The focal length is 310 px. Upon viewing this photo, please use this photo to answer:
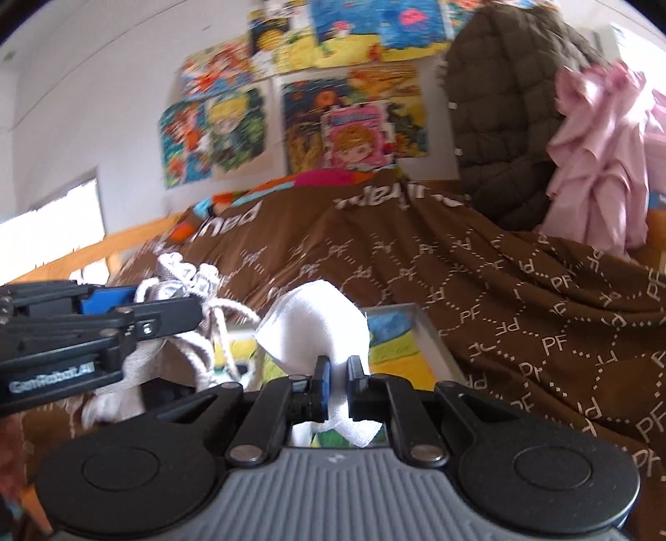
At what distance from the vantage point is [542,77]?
0.422 meters

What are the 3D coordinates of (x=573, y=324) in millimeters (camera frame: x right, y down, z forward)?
(267, 40, 272)

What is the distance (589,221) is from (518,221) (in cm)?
27.2

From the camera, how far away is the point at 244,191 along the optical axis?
1.046 m

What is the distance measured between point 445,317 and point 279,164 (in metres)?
0.898

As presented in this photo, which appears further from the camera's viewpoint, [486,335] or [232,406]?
[486,335]

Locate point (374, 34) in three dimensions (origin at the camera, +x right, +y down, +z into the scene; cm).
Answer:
(13.8, -94.3, 84.8)

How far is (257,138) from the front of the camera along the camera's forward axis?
1043 mm

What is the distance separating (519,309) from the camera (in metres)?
0.355

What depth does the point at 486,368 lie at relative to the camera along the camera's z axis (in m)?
0.295

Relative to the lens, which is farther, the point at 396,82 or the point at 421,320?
the point at 396,82

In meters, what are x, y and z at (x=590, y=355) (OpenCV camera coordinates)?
(0.265, 0.069, 0.236)

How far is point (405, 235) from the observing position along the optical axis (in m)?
0.565

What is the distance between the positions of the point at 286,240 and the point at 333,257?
0.354ft

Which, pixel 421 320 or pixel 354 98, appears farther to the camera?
pixel 354 98

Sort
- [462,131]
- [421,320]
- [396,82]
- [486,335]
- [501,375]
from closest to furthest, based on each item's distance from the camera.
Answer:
[501,375], [486,335], [421,320], [462,131], [396,82]

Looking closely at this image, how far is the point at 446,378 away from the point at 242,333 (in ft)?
0.999

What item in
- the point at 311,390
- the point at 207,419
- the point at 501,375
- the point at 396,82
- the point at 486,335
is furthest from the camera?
the point at 396,82

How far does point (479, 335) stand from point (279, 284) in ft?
1.124

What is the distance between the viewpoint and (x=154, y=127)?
41.27 inches

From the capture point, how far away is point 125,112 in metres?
1.024

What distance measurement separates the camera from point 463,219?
20.41 inches

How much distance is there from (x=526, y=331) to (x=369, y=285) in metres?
0.275
